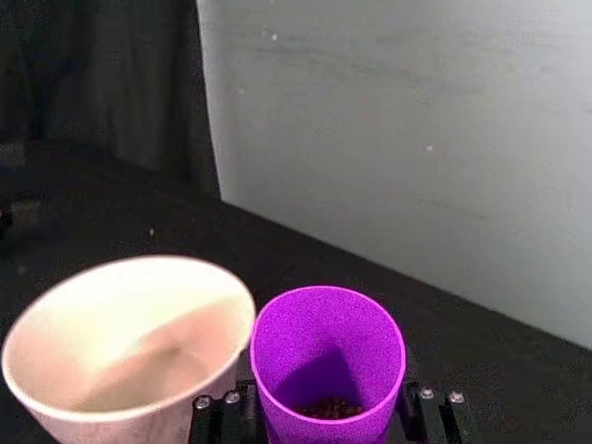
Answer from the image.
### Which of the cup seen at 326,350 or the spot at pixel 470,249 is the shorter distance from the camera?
The cup seen at 326,350.

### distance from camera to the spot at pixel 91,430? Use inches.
7.6 inches.

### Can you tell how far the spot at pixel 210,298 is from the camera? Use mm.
300 millimetres.

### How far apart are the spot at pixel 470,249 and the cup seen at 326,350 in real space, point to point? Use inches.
23.6 inches.

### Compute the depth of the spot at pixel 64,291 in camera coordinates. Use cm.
27.1 centimetres.

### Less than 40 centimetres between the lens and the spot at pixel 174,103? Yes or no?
No.

